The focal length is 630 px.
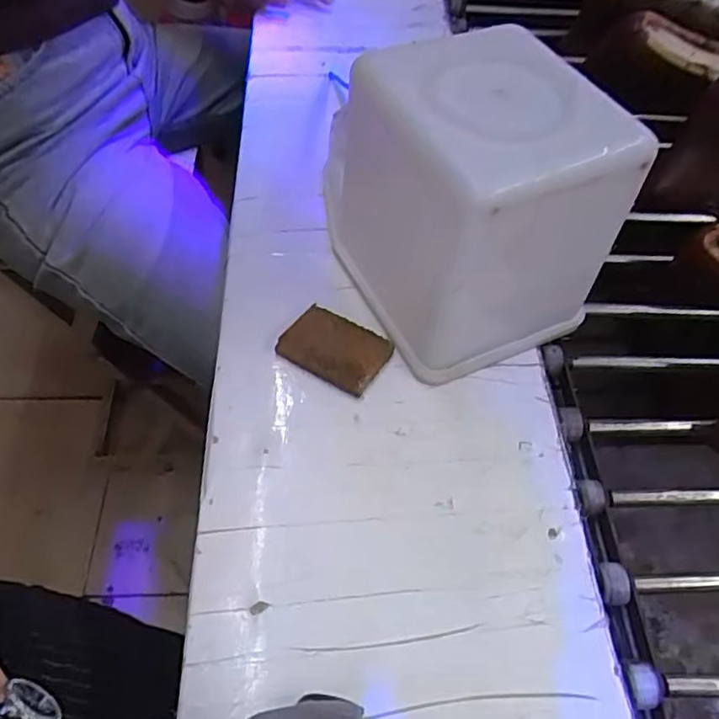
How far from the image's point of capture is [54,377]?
1317 mm

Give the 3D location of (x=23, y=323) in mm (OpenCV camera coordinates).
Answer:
(-696, -74, 1301)

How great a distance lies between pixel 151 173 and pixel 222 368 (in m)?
0.356

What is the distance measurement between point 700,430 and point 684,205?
10.14 inches

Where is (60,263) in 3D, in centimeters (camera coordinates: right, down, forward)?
(-29.9, -9.6, 62.6)

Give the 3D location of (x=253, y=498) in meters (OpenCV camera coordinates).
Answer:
(-0.064, 0.084, 0.380)

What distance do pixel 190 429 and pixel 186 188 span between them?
2.097ft

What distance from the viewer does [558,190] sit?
0.332 m

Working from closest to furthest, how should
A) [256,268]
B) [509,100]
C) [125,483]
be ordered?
[509,100], [256,268], [125,483]

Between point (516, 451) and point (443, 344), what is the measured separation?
0.084 meters

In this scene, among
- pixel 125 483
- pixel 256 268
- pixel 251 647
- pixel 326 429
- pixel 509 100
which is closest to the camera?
pixel 251 647

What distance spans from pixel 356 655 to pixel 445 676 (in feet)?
0.158

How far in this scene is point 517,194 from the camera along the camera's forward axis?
322 millimetres

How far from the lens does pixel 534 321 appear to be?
0.437 meters

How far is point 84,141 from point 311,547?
20.20 inches

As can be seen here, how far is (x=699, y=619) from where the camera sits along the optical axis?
54.8 cm

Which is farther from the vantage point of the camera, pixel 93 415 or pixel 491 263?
pixel 93 415

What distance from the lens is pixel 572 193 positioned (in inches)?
13.33

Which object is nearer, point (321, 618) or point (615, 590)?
point (321, 618)

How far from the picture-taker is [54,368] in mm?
1316

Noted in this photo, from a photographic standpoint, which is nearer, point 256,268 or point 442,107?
point 442,107

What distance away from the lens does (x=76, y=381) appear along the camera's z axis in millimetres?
1316

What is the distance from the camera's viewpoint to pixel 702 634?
543 millimetres
